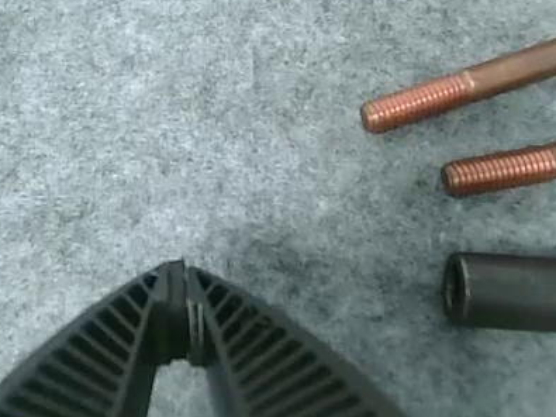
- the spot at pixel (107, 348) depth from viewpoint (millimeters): 104
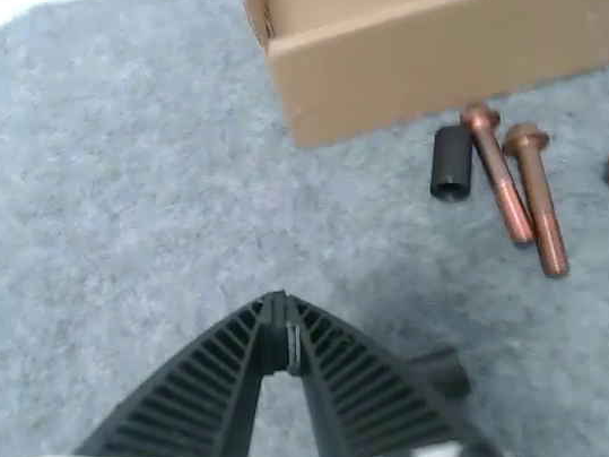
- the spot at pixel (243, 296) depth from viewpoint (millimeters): 233
